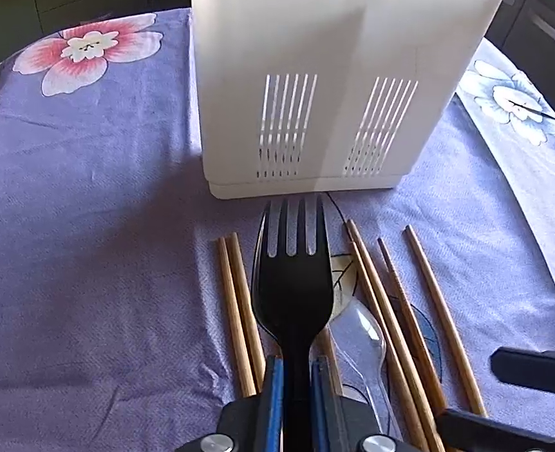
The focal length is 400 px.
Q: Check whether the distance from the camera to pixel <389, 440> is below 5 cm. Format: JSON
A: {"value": false}
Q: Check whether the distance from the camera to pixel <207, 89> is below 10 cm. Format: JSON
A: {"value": false}
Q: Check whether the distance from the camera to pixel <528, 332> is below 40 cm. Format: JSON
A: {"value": true}
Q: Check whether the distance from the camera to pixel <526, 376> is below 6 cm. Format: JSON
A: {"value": false}
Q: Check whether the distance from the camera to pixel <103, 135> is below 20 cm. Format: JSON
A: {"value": false}
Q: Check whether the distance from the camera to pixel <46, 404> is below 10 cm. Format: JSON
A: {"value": false}
